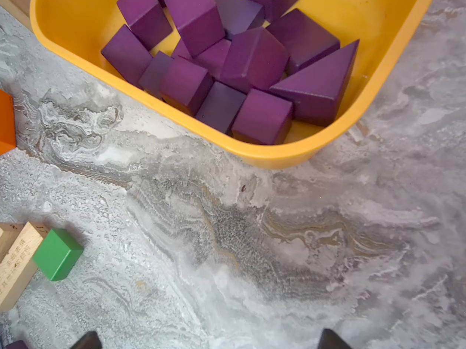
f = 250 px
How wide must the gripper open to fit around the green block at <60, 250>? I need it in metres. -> 0.03 metres.
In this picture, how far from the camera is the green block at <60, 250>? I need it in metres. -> 0.21 metres.
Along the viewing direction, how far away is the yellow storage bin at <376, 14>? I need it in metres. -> 0.17 metres.
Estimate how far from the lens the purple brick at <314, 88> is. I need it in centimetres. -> 15 centimetres.
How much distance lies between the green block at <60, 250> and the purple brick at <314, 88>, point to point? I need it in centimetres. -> 22 centimetres.
